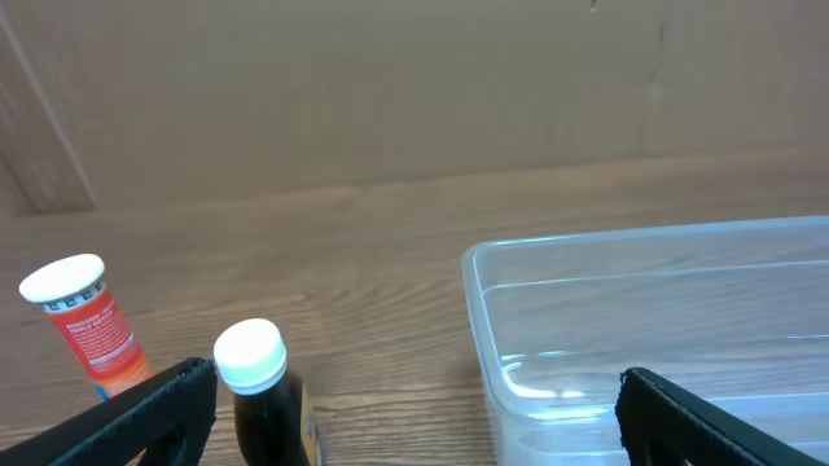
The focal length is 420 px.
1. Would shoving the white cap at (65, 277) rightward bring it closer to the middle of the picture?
yes
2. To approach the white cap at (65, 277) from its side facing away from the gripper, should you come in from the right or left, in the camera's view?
left
